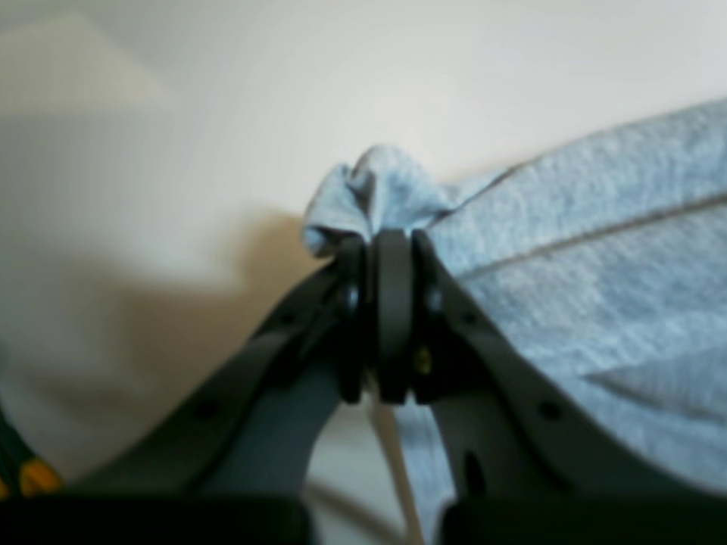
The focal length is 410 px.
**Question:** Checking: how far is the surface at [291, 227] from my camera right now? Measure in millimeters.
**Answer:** 216 millimeters from the camera.

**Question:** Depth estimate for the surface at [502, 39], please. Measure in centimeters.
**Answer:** It's 16.5 centimeters away.

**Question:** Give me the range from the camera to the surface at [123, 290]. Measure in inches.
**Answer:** It's 10.8 inches away.

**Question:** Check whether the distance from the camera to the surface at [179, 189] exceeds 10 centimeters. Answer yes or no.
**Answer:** yes

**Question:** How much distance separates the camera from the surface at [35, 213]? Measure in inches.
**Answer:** Somewhere near 11.8 inches.

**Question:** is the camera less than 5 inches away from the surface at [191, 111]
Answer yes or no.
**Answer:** no

